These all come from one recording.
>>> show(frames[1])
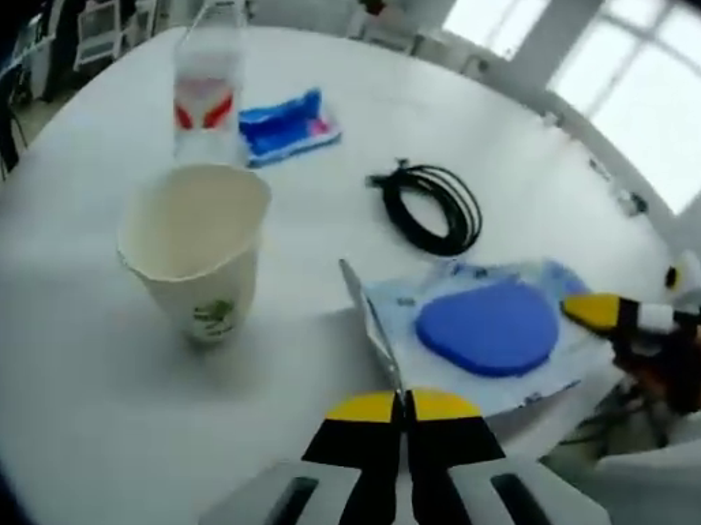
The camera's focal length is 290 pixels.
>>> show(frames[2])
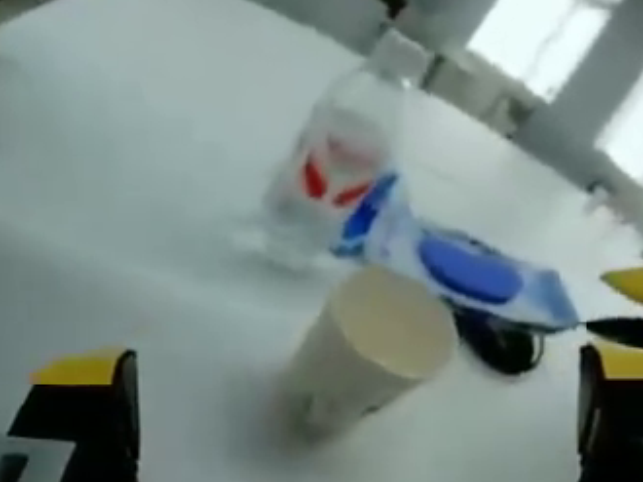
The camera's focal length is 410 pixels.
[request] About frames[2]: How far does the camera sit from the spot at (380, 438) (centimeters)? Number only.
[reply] 23.2
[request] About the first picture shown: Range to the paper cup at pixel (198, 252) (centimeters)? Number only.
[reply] 16.1
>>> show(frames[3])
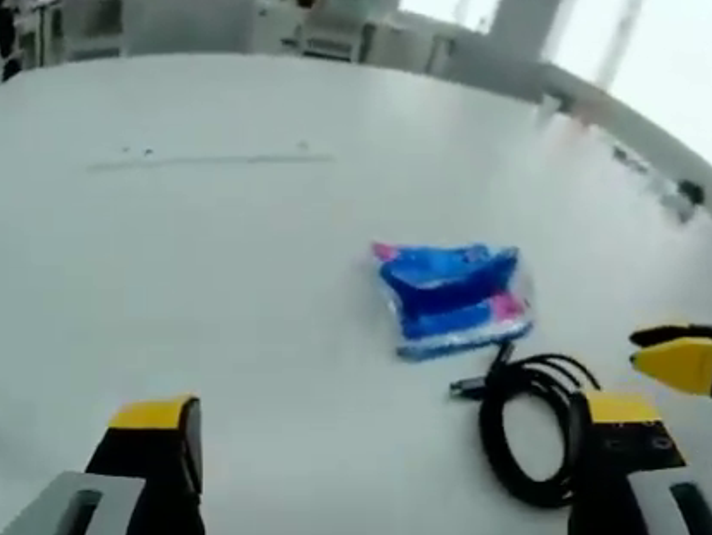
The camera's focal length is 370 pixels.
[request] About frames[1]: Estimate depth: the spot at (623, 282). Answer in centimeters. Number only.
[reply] 36.9
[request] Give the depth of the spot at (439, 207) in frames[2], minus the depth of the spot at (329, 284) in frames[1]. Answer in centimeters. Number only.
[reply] 33.0
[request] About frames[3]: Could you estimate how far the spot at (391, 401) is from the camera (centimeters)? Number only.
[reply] 21.8
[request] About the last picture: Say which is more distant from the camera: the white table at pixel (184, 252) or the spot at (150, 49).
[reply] spot at (150, 49)
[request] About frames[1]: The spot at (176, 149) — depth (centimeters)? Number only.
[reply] 18.3
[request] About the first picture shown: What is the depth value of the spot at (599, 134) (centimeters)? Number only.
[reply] 154.0
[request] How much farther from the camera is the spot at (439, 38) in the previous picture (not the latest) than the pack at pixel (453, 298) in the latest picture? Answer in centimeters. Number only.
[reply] 276.4
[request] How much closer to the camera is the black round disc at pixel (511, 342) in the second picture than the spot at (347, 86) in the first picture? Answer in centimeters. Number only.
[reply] 11.1
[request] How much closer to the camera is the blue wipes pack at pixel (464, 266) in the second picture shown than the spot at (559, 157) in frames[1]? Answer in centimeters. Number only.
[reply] 35.0
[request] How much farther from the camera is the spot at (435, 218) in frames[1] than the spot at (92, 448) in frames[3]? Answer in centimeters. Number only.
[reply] 14.0
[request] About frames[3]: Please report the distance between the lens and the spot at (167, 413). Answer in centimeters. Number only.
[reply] 9.2
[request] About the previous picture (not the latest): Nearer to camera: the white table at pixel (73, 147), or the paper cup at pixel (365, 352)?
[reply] paper cup
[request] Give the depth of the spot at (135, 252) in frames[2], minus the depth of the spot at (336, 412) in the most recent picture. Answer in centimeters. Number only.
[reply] 3.6
